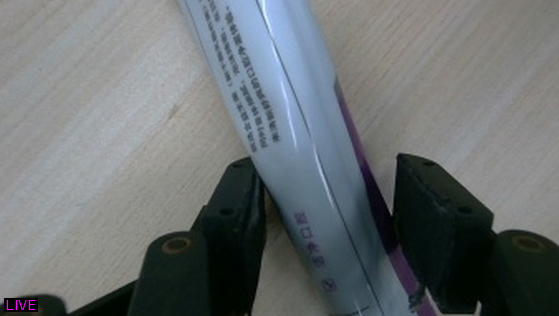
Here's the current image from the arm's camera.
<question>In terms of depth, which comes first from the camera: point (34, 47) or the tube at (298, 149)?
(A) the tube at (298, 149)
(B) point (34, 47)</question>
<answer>(A) the tube at (298, 149)</answer>
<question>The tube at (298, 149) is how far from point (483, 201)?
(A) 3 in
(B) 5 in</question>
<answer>(A) 3 in</answer>
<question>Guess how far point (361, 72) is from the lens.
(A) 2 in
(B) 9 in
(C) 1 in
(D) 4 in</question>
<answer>(D) 4 in</answer>
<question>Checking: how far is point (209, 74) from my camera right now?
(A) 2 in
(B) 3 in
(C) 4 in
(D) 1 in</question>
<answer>(C) 4 in</answer>
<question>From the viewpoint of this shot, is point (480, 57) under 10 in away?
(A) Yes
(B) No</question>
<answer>(A) Yes</answer>
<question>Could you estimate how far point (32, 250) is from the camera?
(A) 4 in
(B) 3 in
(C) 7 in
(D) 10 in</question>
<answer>(A) 4 in</answer>
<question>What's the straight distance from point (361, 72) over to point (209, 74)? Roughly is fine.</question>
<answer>2 in</answer>
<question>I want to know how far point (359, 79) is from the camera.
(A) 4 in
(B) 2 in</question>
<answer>(A) 4 in</answer>
